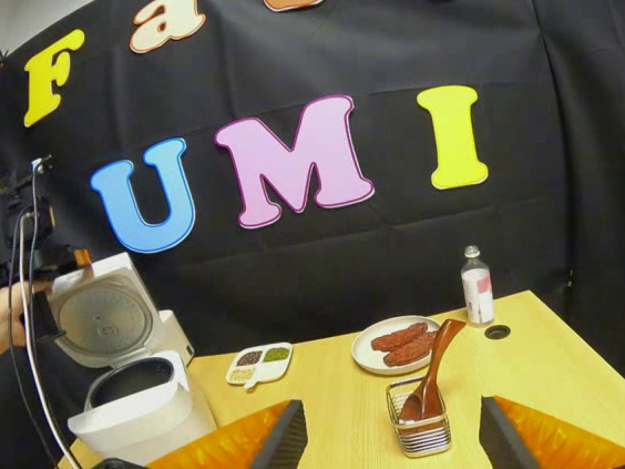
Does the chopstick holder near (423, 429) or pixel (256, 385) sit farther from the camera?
pixel (256, 385)
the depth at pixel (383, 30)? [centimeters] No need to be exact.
78 centimeters
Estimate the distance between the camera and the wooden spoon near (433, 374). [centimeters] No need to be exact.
43 centimeters
